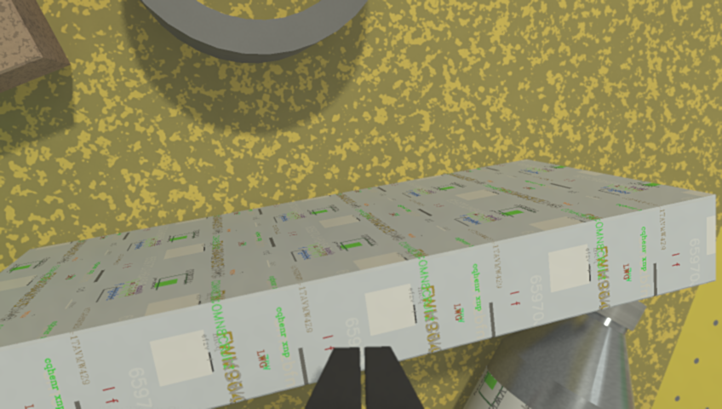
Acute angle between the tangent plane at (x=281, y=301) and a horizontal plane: 0 degrees
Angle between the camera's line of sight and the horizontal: 72 degrees
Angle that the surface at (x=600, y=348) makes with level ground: 40 degrees
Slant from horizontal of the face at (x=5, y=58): 0 degrees
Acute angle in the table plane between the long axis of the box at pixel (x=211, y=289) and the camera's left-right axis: 8 degrees
